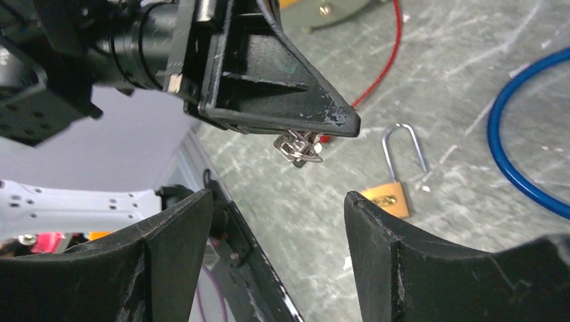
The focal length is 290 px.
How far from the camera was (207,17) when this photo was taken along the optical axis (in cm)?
15.5

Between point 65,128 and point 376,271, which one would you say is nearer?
point 376,271

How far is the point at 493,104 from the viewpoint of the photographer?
33.4 cm

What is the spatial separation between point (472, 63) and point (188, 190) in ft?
1.53

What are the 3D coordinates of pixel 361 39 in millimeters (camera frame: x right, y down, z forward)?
(118, -198, 479)

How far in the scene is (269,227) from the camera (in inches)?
20.04

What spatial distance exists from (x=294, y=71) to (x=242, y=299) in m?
0.46

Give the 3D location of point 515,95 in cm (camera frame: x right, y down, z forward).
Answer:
(25.2, -7.2, 32.2)

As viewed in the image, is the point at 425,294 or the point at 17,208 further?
the point at 17,208

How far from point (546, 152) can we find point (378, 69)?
237 mm

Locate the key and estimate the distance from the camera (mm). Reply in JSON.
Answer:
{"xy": [299, 147], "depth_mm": 174}

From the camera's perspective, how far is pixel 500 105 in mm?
322

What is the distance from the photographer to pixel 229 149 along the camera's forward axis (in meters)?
0.64

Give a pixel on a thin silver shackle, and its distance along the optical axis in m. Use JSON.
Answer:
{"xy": [404, 149], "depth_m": 0.388}

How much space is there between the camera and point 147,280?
8.1 centimetres

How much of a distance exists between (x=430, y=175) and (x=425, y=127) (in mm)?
64

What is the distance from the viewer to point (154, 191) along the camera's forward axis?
0.48 m

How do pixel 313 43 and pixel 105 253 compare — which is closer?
pixel 105 253

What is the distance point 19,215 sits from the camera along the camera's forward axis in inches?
14.04
